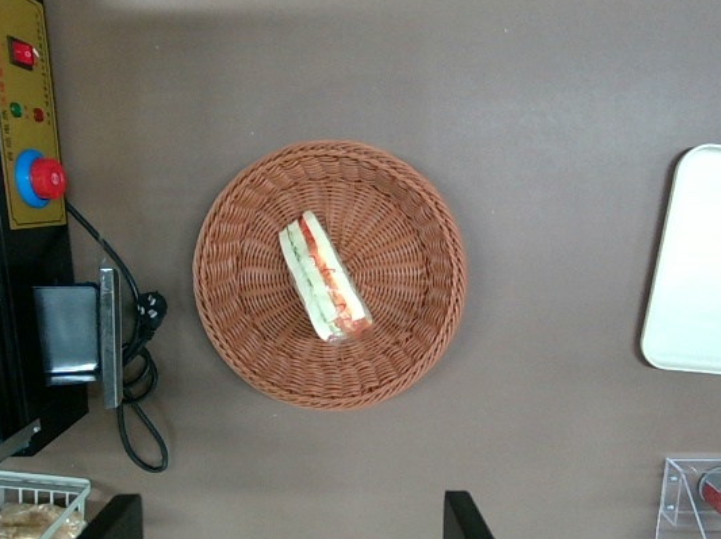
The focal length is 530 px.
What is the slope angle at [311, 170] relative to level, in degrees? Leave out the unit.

45

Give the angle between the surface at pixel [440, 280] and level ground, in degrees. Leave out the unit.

51

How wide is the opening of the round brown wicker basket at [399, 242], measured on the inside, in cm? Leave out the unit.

27.3

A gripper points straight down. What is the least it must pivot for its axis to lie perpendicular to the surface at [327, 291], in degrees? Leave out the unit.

42

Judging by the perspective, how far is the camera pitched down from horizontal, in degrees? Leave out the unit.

83

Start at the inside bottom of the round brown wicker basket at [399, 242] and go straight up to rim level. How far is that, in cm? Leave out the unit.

3.9

